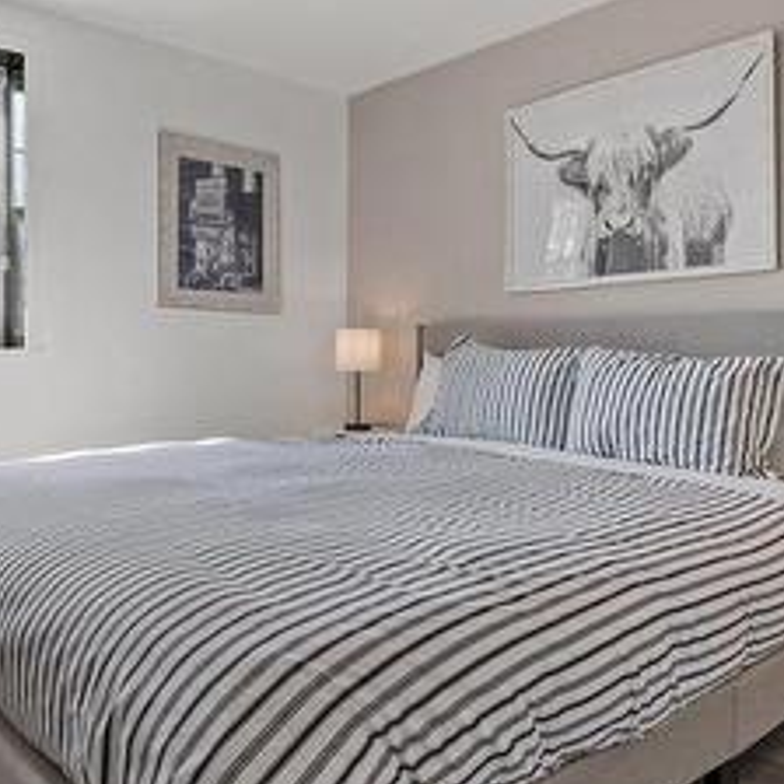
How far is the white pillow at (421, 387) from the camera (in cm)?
363.2
